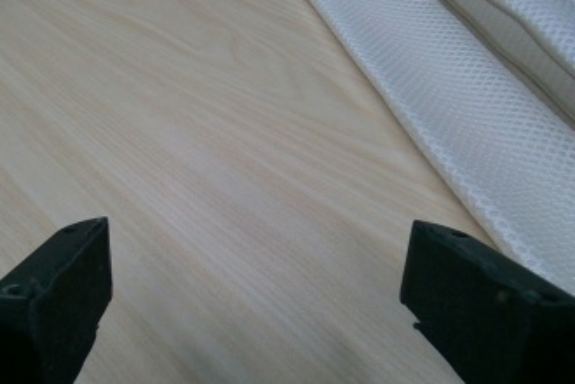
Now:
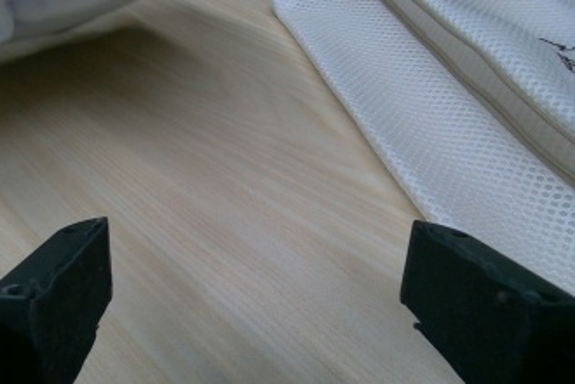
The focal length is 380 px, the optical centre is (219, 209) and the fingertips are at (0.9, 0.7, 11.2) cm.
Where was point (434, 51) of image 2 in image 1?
[465, 20]
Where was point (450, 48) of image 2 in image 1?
[482, 15]
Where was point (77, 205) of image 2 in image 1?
[85, 181]
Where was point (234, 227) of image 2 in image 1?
[254, 207]
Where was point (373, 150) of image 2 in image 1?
[402, 127]
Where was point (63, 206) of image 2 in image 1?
[70, 183]
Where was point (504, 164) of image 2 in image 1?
[545, 144]
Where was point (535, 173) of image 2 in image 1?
out of view
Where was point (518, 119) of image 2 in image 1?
[558, 92]
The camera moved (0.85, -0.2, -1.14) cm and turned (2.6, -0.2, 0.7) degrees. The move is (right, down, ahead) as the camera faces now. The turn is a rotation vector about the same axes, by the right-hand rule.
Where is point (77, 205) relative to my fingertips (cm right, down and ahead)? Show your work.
Match in image 1: (85, 181)
Lens distortion: small
Corrected for the turn = (85, 181) rotated by (-2.6, 0.2, -0.7) degrees = (87, 200)
Shift in x = 87 − 77 = 10 px
Pixels from centre = 87 − 219 = -132 px
Depth = (focal length × move right − pixels from centre × move ahead) / shift = (380 × 0.85 − (-132) × (-1.14)) / 10 = (323 − 150.48) / 10 = 172.52 / 10 = 17.3 cm
Right of the camera = (x − centre x) × depth / focal length = (77 − 219) × 17.3 / 380 = -6.5 cm
Down from the camera = (y − centre y) × depth / focal length = (205 − 209) × 17.3 / 380 = -0.2 cm
From the fingertips = (right, down, depth) − fingertips = (-6.5, -0.2, 17.3) − (0.9, 0.7, 11.2) = (-7.4, -0.9, 6.1) cm
Is that point where the fingertips would close? no
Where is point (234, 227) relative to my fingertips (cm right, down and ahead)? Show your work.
Match in image 1: (254, 207)
Lens distortion: small
Corrected for the turn = (254, 207) rotated by (-2.6, 0.2, -0.7) degrees = (255, 224)
Shift in x = 255 − 234 = 21 px
Pixels from centre = 255 − 219 = 36 px
Depth = (focal length × move right − pixels from centre × move ahead) / shift = (380 × 0.85 − 36 × (-1.14)) / 21 = (323 − (-41.04)) / 21 = 364.04 / 21 = 17.3 cm
Right of the camera = (x − centre x) × depth / focal length = (234 − 219) × 17.3 / 380 = 0.7 cm
Down from the camera = (y − centre y) × depth / focal length = (227 − 209) × 17.3 / 380 = 0.8 cm
From the fingertips = (right, down, depth) − fingertips = (0.7, 0.8, 17.3) − (0.9, 0.7, 11.2) = (-0.2, 0.1, 6.1) cm
Is that point where the fingertips would close? no
